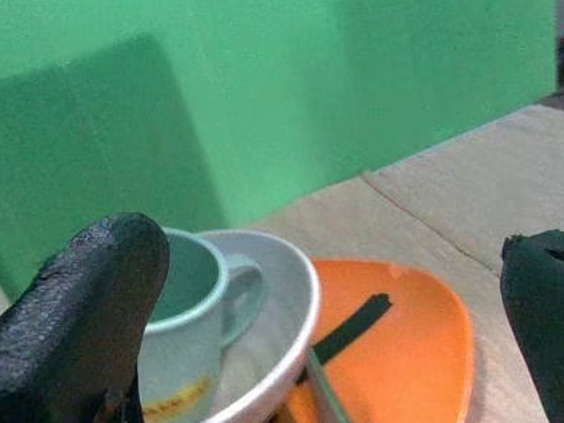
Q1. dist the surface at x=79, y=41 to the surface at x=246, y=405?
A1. 30.8 cm

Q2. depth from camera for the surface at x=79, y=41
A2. 41.0 cm

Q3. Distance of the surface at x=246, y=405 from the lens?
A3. 23.1 cm

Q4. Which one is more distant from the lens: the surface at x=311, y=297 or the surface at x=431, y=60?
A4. The surface at x=431, y=60

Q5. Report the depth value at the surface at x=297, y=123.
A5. 49.5 cm

